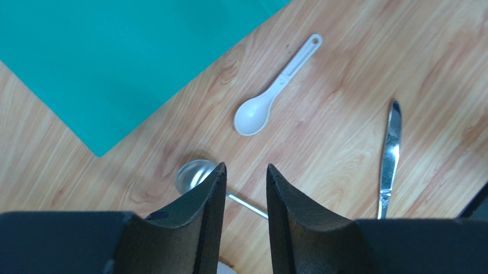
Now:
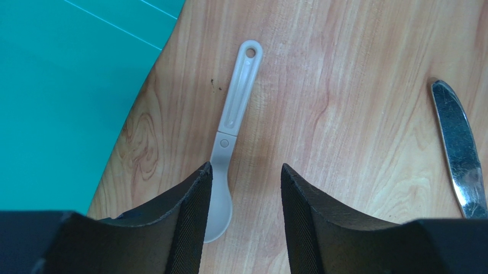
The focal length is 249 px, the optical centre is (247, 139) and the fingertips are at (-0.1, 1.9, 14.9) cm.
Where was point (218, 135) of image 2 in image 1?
[279, 76]
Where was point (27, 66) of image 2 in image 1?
out of view
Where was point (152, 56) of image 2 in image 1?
[265, 16]
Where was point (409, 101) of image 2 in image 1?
[379, 105]
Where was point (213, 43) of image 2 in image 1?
[298, 26]
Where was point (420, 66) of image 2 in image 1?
[391, 90]
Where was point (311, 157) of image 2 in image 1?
[318, 113]
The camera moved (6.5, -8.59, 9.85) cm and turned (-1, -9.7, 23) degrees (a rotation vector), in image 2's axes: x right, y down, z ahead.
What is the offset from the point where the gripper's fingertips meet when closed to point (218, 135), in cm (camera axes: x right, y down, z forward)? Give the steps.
Same point in image 1: (279, 76)
Lens distortion: small
Corrected for the turn = (279, 76) rotated by (1, 9.7, -23) degrees = (293, 53)
Disparity in y = 53 - 135 = -82 px
Pixels from centre = 53 - 139 = -86 px
Depth = (focal length * move down - pixels from centre * move ahead) / disparity = (249 * (-8.59) - (-86) * 9.85) / (-82) = (-2138.91 - (-847.1)) / (-82) = -1291.81 / (-82) = 15.8 cm
Right of the camera = (x - centre x) * depth / focal length = (218 - 247) * 15.8 / 249 = -1.8 cm
Down from the camera = (y - centre y) * depth / focal length = (135 - 139) * 15.8 / 249 = -0.3 cm
Offset = (right, down, depth) - fingertips = (-1.8, -0.3, 15.8) - (-0.1, 1.9, 14.9) = (-1.7, -2.2, 0.9) cm
If I closed now, would that point be between the fingertips? no
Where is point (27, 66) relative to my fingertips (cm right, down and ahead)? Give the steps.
Same point in image 1: out of view, so can't triangulate
Estimated depth ≈ 14.7 cm
Right of the camera ≈ -13.2 cm
Down from the camera ≈ -4.4 cm
Offset = (right, down, depth) - fingertips = (-13.2, -4.4, 14.7) - (-0.1, 1.9, 14.9) = (-13.1, -6.3, -0.2) cm
If I closed now, would that point be between the fingertips? no
